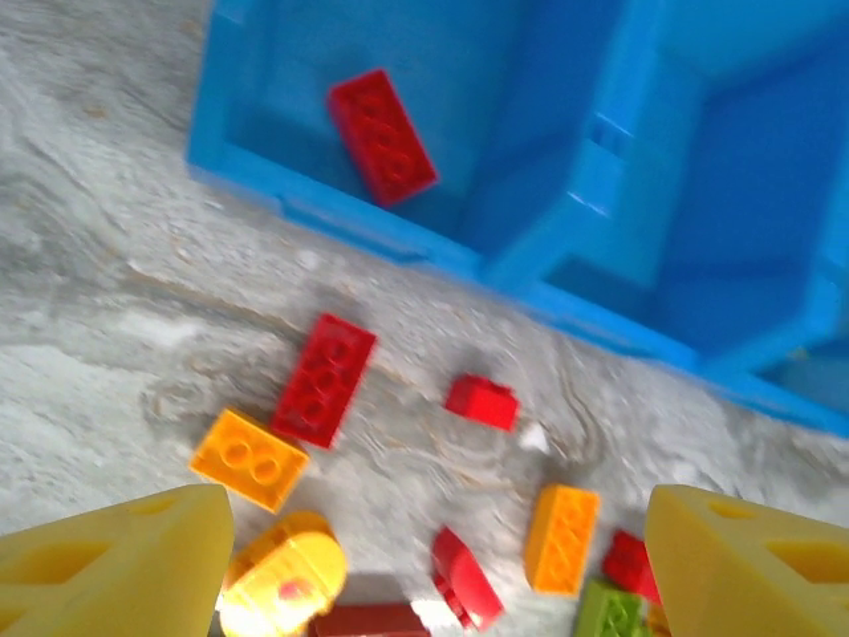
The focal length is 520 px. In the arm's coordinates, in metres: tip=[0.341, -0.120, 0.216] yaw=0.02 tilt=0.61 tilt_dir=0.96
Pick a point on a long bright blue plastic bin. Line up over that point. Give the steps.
Long bright blue plastic bin: pixel (638, 155)
Going straight down, the gripper lands at: (301, 402)
Gap right in the image ≈ 0.228 m
Gap up in the image ≈ 0.157 m
Image right, in the arm's axes = (cos(yaw), sin(yaw)) = (cos(0.02), sin(0.02)) = (1.000, 0.020)
Image up, in the arm's axes = (-sin(yaw), cos(yaw)) = (-0.020, 1.000)
Move = gap right · image right + gap up · image up = 0.228 · (1.000, 0.020) + 0.157 · (-0.020, 1.000) = (0.225, 0.162) m
Goal = tip + move = (0.341, -0.120) + (0.225, 0.162) = (0.566, 0.042) m
Distance to move = √(0.225² + 0.162²) = 0.277 m
Lined up already (within 0.02 m)? 0.277 ≥ 0.02, so no
